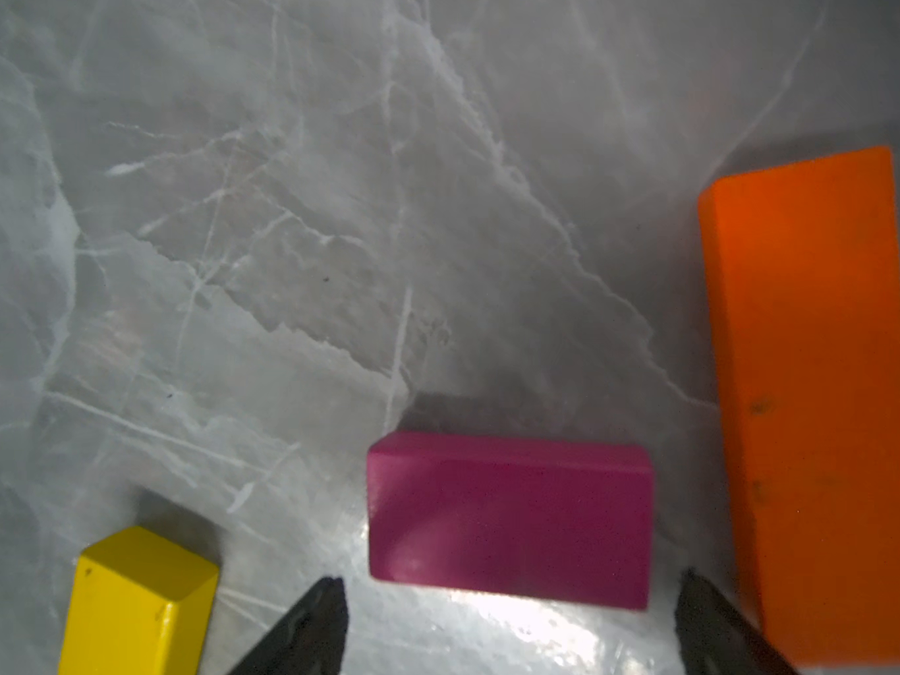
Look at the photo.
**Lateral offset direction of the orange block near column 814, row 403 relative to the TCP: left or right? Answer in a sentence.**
Aligning the TCP with the orange block near column 814, row 403 requires a shift to the right.

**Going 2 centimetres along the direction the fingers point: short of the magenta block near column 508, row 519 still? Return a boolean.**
False

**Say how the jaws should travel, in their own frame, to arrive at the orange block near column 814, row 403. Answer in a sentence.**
The fingertips will meet the orange block near column 814, row 403 after a gripper-frame move of 5.9 centimetres to the right, 4.3 centimetres up and 0.8 centimetres forward.

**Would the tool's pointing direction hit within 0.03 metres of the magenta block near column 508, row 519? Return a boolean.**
True

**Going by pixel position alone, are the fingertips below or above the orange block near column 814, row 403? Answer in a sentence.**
In the image, the fingertips are below the orange block near column 814, row 403.

